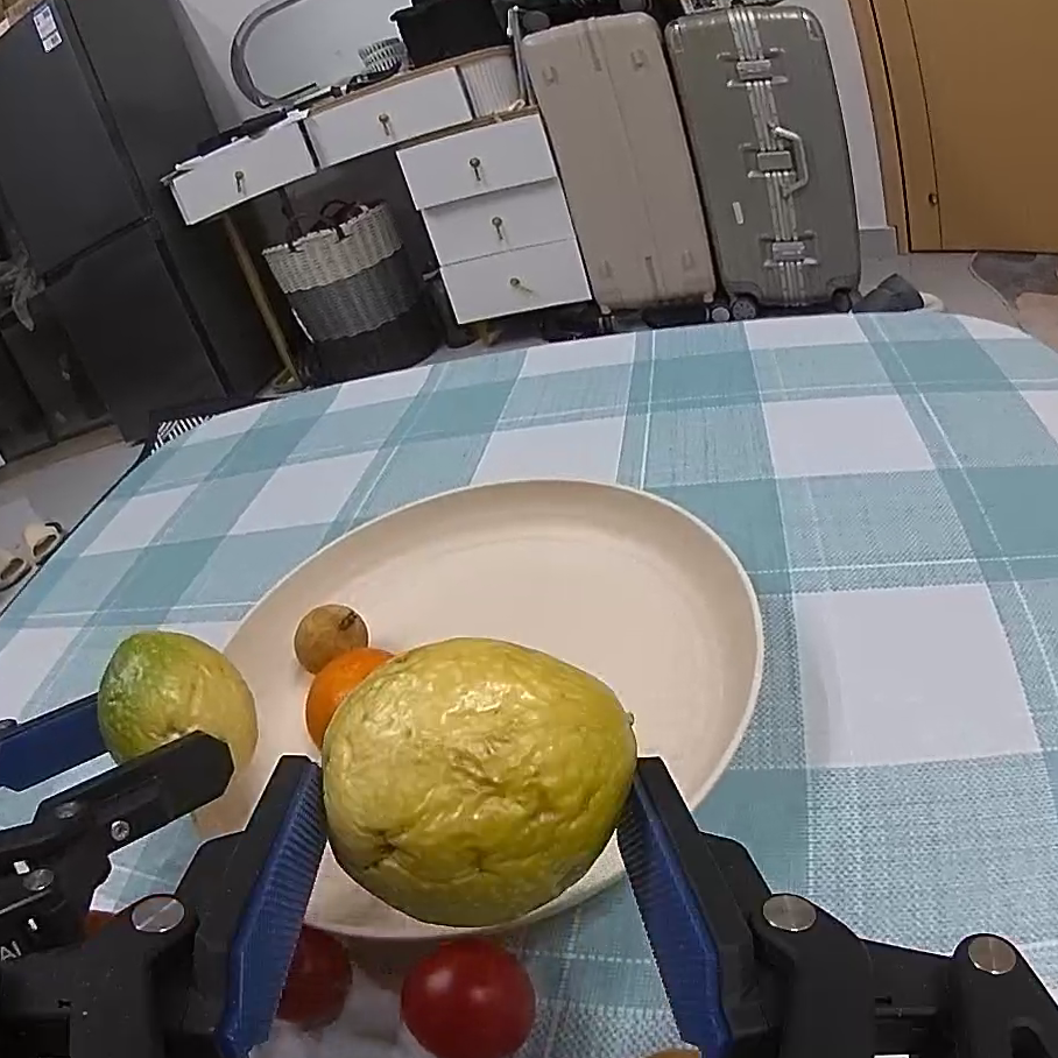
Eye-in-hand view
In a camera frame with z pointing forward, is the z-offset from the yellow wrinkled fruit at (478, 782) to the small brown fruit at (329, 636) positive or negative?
Positive.
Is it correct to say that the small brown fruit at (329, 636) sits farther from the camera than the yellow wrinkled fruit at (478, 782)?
Yes.
